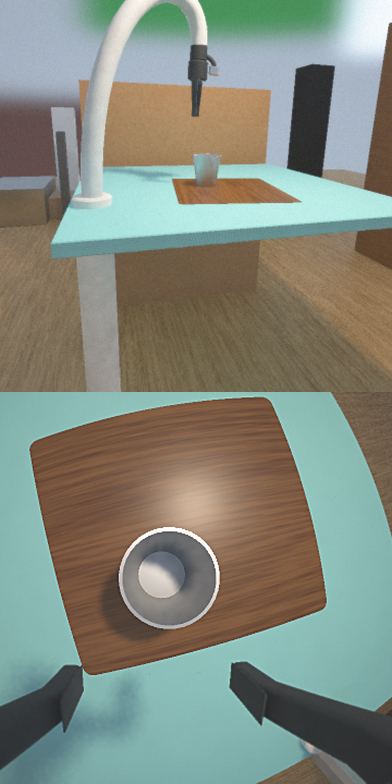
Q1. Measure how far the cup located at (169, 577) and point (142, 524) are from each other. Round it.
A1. Straight line: 7 centimetres.

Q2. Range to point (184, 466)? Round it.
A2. Roughly 32 centimetres from the viewpoint.

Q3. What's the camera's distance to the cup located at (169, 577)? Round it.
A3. 33 centimetres.

